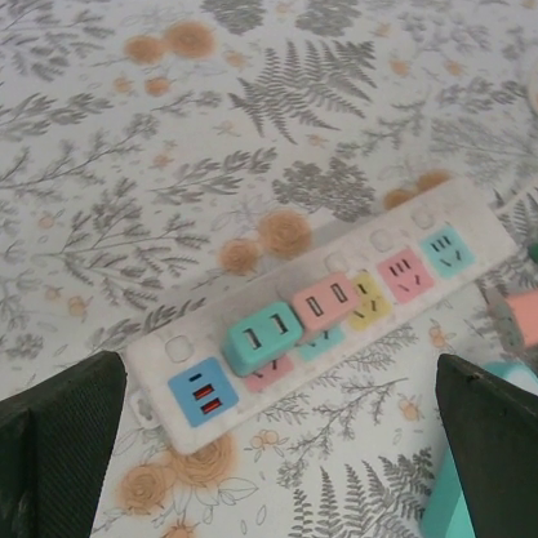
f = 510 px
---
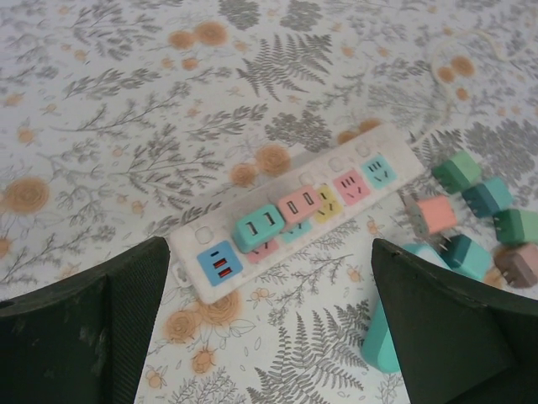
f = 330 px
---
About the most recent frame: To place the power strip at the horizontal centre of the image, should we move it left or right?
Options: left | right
left
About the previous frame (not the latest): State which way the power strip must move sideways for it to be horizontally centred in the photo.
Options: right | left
left
